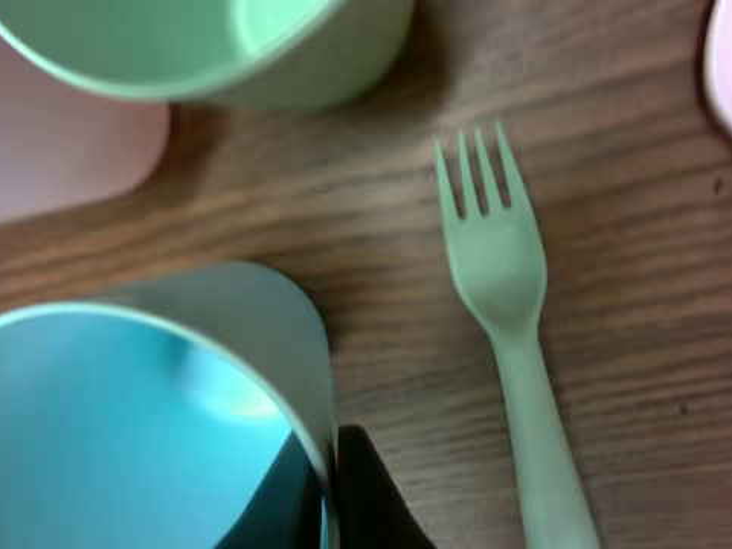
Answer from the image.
From the camera's point of view, is the surface at (507, 465) or the surface at (285, 513) farther away?
=> surface at (507, 465)
How far back from the lens is the surface at (391, 340) (cm)? Number only.
=> 15.8
How far does the surface at (555, 35) lie from the point of view of this shot (cm)? Number only.
=> 13.4
Estimate the real-world distance between the surface at (470, 299) and the surface at (285, 513). Measure in cm. Number only.
=> 10.1
How far is the surface at (461, 84) from the surface at (507, 465) (cm)? Number only.
=> 11.6
Please report the distance between the lens and the surface at (461, 84). Measure in cm. Number only.
=> 14.1
I want to know how far the surface at (470, 299) is from the camera. Measure in cm. Number only.
=> 15.0
